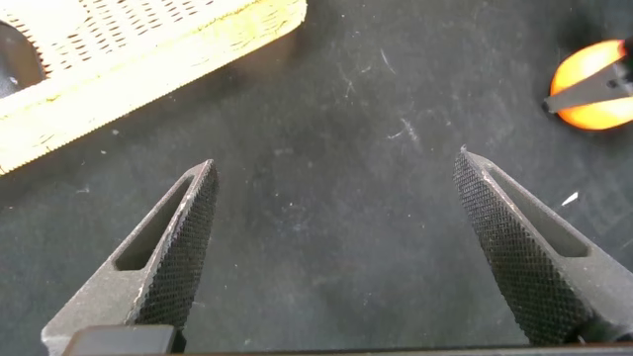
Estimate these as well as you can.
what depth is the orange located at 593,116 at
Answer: 11.1 inches
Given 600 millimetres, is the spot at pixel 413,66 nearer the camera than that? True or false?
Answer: true
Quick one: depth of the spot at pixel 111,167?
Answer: 9.5 inches
